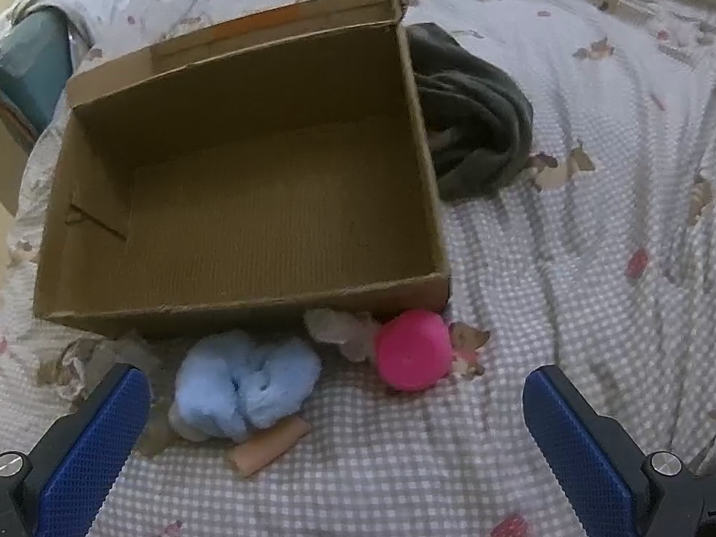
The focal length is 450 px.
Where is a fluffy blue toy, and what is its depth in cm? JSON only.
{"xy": [234, 386], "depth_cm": 25.4}
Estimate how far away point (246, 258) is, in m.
0.356
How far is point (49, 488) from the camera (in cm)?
6.0
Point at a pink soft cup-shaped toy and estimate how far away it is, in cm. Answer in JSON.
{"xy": [413, 346], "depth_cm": 25.1}
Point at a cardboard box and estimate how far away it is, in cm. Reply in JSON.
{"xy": [242, 172], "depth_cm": 38.8}
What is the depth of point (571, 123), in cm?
37.5
